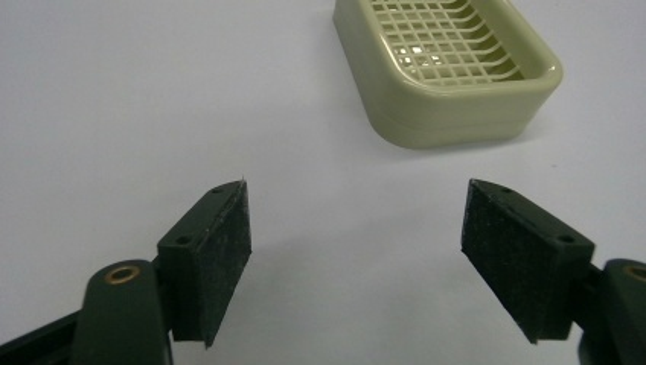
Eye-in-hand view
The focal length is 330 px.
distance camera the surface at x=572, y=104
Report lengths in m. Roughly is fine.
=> It's about 0.18 metres away.
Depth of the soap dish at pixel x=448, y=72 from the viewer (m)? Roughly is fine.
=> 0.17 metres or so.
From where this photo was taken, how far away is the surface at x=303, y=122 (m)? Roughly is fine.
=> Roughly 0.16 metres.
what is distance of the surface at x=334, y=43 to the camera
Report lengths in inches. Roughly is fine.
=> The camera is 7 inches from the surface at x=334, y=43.
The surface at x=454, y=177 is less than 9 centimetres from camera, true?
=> no
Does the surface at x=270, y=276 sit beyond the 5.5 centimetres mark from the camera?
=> yes
